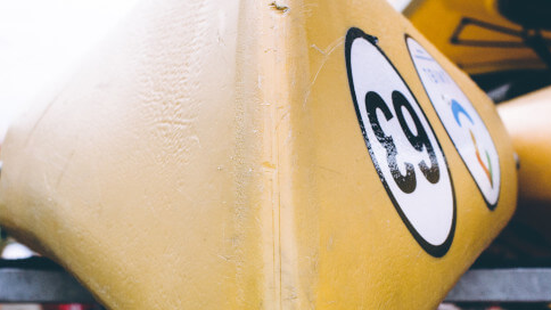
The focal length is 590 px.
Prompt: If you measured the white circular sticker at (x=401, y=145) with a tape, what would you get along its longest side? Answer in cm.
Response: 19.0

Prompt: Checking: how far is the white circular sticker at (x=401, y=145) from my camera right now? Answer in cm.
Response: 46.0

